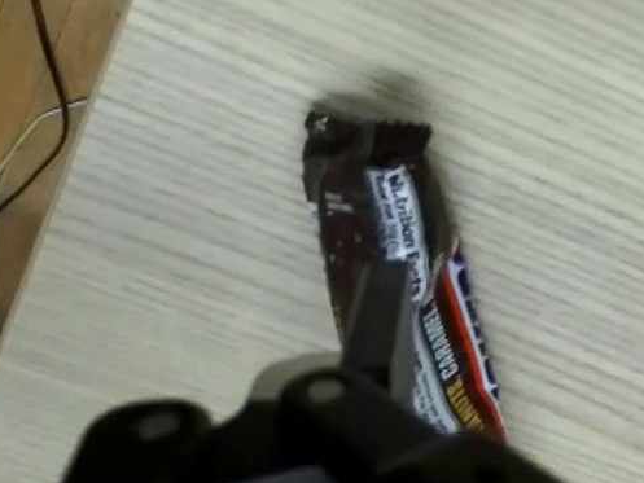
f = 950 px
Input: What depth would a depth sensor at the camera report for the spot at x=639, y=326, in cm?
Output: Maybe 25.6cm.
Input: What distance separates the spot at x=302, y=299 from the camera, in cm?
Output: Somewhere near 25.9cm.
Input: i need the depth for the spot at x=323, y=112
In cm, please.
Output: 23.5cm, roughly.
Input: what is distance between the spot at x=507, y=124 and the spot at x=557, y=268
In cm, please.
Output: ~4.4cm
